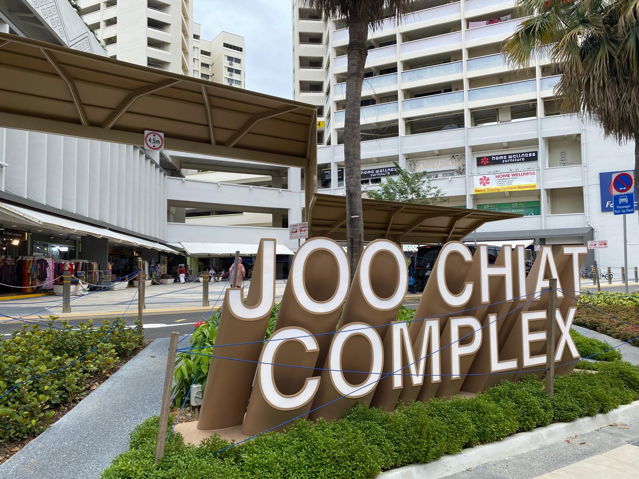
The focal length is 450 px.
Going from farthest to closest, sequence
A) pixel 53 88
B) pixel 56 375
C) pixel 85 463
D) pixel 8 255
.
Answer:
pixel 8 255
pixel 53 88
pixel 56 375
pixel 85 463

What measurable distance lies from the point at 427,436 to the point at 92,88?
658cm

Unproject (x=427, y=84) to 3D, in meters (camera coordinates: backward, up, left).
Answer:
(-40.75, 14.09, -9.84)

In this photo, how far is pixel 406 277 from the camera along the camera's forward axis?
464cm

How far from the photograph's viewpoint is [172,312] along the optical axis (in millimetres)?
14398

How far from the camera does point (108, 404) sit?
4.87 meters

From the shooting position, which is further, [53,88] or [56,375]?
[53,88]

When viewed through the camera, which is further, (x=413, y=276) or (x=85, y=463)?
(x=413, y=276)

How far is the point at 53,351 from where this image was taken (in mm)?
6195

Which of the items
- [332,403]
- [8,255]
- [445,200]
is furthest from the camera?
[445,200]

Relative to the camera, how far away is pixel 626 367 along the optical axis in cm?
642

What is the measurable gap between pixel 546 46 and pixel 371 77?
1249 inches

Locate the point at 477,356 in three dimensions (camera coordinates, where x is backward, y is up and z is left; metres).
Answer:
(-5.55, -1.45, -1.95)

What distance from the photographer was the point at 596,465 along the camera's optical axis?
4.11 meters

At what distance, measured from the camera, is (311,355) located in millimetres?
4211

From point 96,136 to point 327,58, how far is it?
4535 cm

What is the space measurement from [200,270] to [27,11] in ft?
111

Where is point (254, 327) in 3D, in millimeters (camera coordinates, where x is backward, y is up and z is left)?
(-4070, -801, 590)

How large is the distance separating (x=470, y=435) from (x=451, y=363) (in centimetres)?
90

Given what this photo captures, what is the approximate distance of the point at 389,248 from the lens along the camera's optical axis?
4594mm

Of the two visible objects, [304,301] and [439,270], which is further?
[439,270]

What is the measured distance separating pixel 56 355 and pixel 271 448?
408 centimetres

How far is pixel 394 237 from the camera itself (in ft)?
55.4
